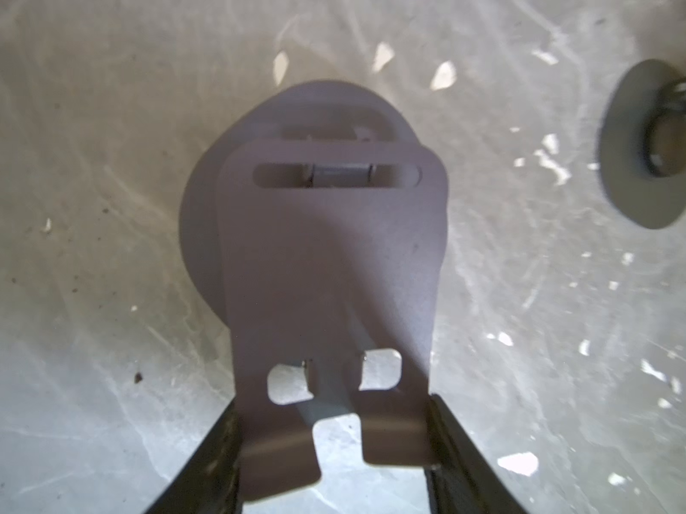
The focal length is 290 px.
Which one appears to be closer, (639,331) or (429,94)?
(429,94)

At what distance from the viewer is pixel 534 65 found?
140mm

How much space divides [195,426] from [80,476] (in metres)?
0.041

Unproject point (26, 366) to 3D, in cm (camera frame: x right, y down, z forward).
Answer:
(-10.8, 3.5, 9.4)

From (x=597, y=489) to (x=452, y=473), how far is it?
0.187 metres

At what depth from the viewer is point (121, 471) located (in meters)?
0.105

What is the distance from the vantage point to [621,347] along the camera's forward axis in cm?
17.6

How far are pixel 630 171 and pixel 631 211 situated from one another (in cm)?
2.1

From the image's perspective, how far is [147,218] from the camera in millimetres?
100

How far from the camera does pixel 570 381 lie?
0.167 meters

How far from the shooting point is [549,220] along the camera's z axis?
15.2cm

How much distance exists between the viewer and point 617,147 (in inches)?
6.29

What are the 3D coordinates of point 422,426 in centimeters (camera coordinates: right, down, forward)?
(2.2, 4.5, 8.4)

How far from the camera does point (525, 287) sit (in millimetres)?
152

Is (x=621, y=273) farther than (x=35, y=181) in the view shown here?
Yes

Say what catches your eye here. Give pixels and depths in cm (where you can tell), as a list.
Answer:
- phone stand (329, 266)
- table (49, 222): 9.1 cm

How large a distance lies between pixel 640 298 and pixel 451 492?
181mm

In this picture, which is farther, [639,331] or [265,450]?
[639,331]
